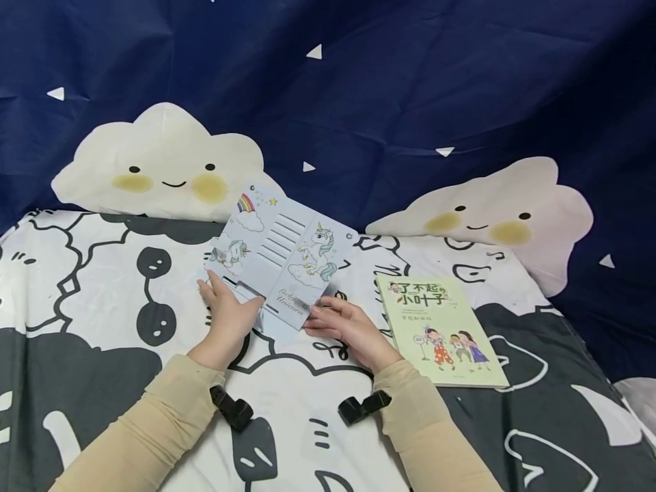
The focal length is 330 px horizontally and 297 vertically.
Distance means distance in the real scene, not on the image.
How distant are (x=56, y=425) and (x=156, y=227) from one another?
1.327ft

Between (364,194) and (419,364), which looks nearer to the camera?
(419,364)

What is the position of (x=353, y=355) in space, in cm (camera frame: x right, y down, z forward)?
(3.6, 18.0, 49.5)

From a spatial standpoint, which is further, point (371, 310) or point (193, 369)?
point (371, 310)

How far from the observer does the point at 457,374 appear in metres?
0.50

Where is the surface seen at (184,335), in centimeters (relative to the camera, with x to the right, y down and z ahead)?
(-21.5, 14.9, 46.4)

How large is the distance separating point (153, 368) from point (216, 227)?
0.34m

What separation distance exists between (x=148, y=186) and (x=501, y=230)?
0.74 metres

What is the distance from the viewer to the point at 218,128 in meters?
0.53

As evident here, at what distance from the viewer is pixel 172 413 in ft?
1.04

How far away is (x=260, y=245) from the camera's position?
0.53 m

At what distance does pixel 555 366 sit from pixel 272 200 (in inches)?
20.64

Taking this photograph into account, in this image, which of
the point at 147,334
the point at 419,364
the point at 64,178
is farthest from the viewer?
the point at 64,178

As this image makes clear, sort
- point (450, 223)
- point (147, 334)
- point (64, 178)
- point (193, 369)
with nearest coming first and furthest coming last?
point (193, 369) < point (147, 334) < point (64, 178) < point (450, 223)

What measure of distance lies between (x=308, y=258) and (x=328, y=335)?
0.14 m

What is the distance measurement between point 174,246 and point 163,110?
0.27 m

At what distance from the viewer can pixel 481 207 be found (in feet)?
2.40

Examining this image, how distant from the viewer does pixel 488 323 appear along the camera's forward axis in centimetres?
60.0

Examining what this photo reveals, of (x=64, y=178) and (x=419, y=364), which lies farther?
(x=64, y=178)

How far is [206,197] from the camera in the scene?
64.9 centimetres

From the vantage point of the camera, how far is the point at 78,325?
0.44 meters

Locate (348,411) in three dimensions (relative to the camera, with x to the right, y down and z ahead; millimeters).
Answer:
(24, 228, 414)

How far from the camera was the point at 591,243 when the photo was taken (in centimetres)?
63.3
